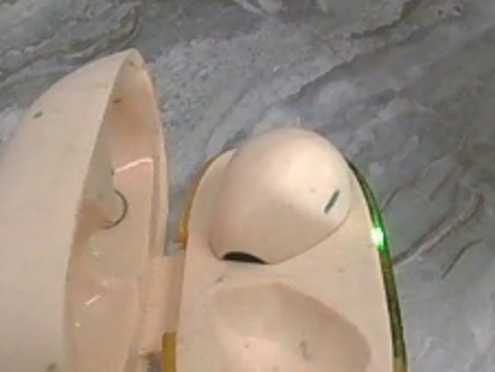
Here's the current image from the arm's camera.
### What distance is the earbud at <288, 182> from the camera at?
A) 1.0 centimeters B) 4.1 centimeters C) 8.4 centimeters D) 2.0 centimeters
C)

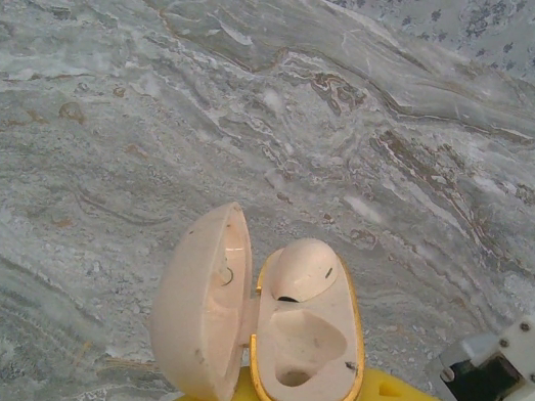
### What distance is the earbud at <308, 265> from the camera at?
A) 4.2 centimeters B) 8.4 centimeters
B)

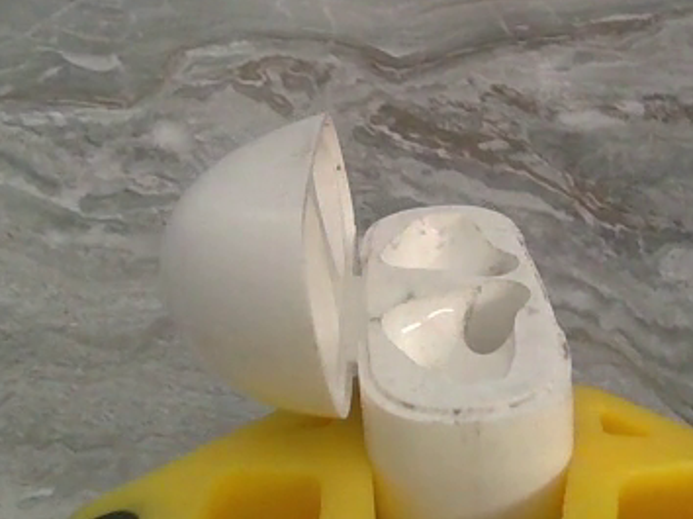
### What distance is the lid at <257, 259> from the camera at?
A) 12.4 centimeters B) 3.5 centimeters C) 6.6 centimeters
C)

